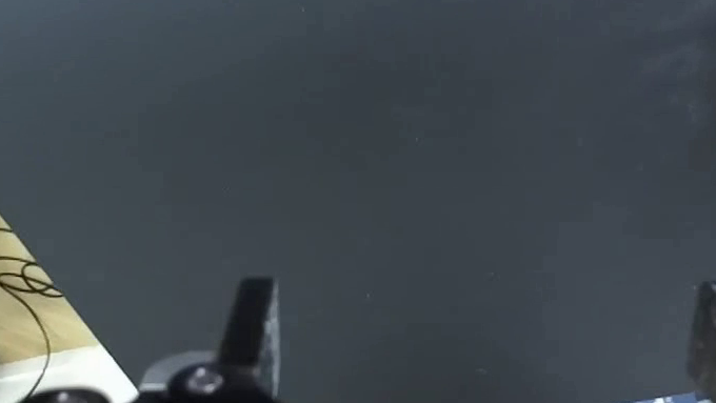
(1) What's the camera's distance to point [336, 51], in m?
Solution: 0.57 metres from the camera.
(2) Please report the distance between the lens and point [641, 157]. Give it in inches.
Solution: It's roughly 23 inches from the lens.
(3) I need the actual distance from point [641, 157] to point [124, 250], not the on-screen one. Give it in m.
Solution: ~0.45 metres
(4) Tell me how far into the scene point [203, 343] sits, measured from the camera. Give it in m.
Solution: I'd say 0.77 metres.
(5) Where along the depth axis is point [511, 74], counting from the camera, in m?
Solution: Close to 0.57 metres.
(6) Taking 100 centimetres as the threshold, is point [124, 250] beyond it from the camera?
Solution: No.
